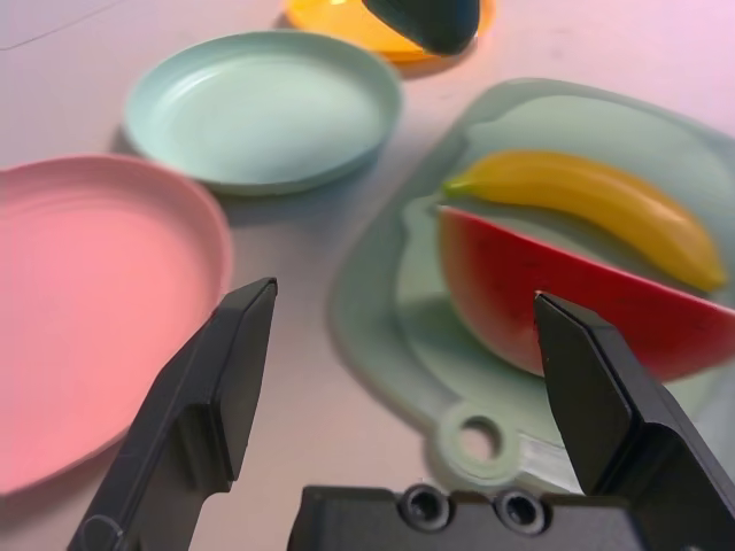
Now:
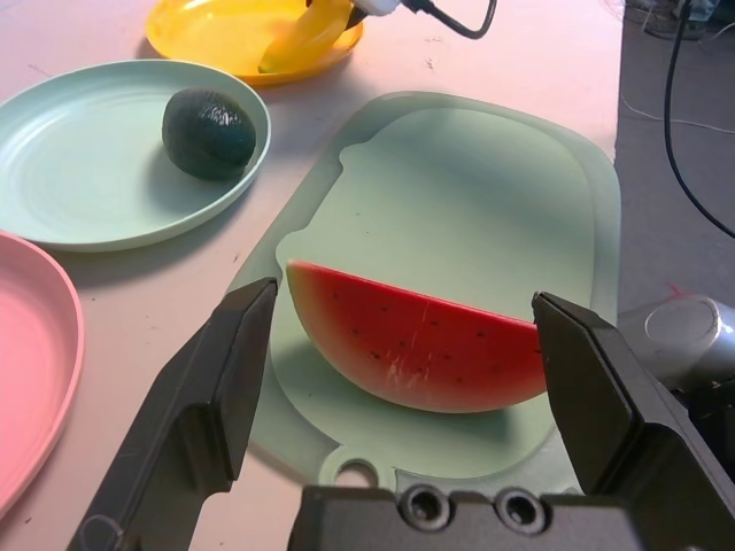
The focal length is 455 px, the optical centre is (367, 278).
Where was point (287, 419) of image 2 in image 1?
[412, 370]
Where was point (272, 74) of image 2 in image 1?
[404, 50]
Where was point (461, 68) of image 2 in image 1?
[591, 59]
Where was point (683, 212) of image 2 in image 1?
out of view
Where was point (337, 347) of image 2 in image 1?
[478, 302]
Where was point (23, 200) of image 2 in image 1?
[177, 145]
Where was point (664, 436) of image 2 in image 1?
on the gripper
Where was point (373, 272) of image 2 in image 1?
hidden
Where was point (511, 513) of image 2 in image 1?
on the gripper
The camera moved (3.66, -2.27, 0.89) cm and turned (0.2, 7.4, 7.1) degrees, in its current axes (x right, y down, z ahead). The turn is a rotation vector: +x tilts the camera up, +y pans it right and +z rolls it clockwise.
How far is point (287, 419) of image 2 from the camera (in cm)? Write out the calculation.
Same point in image 1: (412, 370)
Lens distortion: small
Without the rotation = (412, 370) rotated by (-0.2, -7.4, -7.1) degrees = (364, 368)
Parallax in x = 364 − 287 = 77 px
Pixels from centre = 364 − 367 = -3 px
Depth = (focal length × move right − pixels from centre × move ahead) / parallax = (455 × 3.66 − (-3) × 0.89) / 77 = (1665.3 − (-2.67)) / 77 = 1667.97 / 77 = 21.7 cm
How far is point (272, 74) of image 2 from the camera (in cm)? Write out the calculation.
Same point in image 1: (404, 50)
Lens distortion: small
Without the rotation = (404, 50) rotated by (-0.2, -7.4, -7.1) degrees = (317, 52)
Parallax in x = 317 − 272 = 45 px
Pixels from centre = 317 − 367 = -50 px
Depth = (focal length × move right − pixels from centre × move ahead) / parallax = (455 × 3.66 − (-50) × 0.89) / 45 = (1665.3 − (-44.5)) / 45 = 1709.8 / 45 = 38.0 cm
